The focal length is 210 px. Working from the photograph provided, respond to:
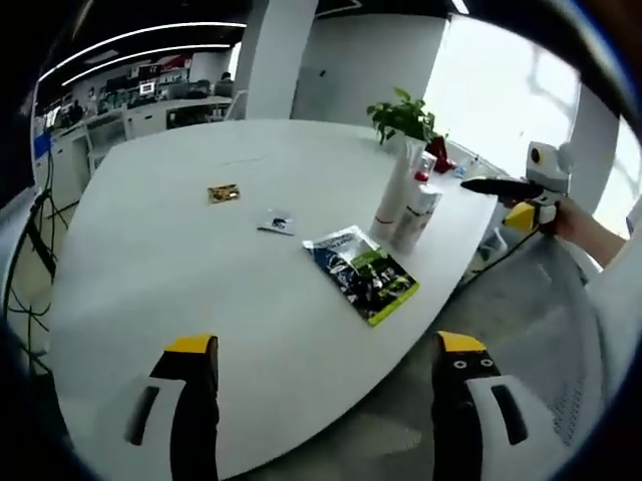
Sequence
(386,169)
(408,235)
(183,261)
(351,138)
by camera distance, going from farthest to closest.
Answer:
1. (351,138)
2. (386,169)
3. (408,235)
4. (183,261)

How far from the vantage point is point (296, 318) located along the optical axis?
232 millimetres

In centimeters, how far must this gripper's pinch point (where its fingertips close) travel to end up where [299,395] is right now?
11.0

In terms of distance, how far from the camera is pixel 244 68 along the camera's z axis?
6.610 ft

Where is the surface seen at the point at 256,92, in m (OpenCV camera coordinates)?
(-0.916, -1.951, 2.210)

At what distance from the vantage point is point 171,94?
84.95 inches

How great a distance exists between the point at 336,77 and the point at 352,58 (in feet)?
1.376

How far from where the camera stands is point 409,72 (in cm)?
184.5

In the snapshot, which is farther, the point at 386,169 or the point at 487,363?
the point at 386,169

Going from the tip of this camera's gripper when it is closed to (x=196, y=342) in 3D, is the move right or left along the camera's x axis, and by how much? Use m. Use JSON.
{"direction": "left", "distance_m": 0.064}

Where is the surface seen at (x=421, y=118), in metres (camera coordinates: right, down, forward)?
(0.487, -0.613, 0.867)

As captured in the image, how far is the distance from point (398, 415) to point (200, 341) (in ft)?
0.694

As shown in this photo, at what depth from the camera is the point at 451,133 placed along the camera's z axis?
186.1 centimetres

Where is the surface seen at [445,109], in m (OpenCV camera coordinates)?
(1.364, -1.476, 1.784)

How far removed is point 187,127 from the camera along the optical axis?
760 millimetres

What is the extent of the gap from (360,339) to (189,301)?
0.210m

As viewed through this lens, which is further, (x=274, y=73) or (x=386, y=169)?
(x=274, y=73)

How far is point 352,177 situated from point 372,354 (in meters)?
0.483

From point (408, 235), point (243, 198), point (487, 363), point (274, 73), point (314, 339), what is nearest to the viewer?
point (487, 363)

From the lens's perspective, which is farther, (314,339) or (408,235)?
(408,235)

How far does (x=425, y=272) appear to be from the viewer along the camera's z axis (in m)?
0.343

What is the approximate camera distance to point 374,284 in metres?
0.294

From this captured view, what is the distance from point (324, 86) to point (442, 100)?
1.879 meters

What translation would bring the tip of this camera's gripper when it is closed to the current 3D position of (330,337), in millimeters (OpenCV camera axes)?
(8, 59, 98)

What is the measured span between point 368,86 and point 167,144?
271.5cm

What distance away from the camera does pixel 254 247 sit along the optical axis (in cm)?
30.2

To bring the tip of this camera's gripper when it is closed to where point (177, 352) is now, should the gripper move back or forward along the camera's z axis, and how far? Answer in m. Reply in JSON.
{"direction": "back", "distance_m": 0.052}
